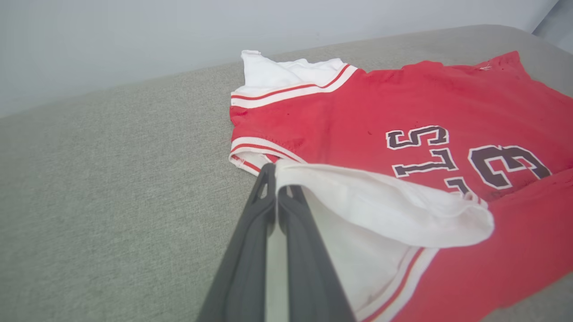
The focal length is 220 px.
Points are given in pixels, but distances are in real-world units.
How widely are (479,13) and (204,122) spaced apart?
870 millimetres

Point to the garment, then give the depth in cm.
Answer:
(402, 98), 26.2 cm

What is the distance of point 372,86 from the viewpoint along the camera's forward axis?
27.5 cm

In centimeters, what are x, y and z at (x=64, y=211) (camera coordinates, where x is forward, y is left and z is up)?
(17.7, 18.7, -5.0)

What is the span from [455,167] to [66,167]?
0.376 meters

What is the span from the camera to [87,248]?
0.159 m

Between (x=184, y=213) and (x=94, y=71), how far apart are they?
421 mm

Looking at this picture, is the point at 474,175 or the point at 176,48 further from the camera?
the point at 176,48

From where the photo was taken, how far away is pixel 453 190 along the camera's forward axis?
0.189m

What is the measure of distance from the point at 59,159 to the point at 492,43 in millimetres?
672

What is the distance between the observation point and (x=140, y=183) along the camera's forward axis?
0.633ft

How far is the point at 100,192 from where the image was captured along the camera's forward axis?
0.614 feet

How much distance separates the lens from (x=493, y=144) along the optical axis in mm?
219

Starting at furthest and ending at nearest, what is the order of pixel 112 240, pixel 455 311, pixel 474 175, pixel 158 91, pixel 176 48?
pixel 176 48 → pixel 158 91 → pixel 474 175 → pixel 112 240 → pixel 455 311

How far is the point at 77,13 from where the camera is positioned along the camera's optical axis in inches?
13.19

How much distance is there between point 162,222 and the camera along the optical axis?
0.172 meters

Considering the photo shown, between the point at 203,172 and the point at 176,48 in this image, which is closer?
the point at 203,172

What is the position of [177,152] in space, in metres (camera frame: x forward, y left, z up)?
(0.215, 0.106, 0.001)
